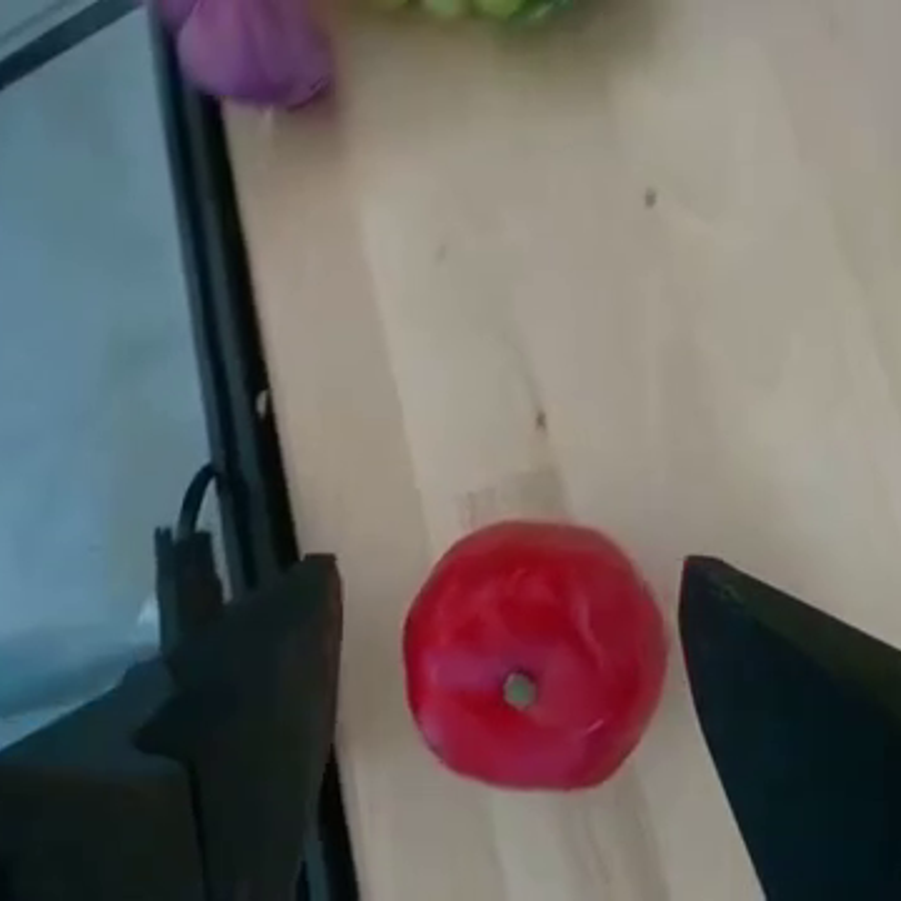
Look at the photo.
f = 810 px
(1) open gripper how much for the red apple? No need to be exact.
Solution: 62 mm
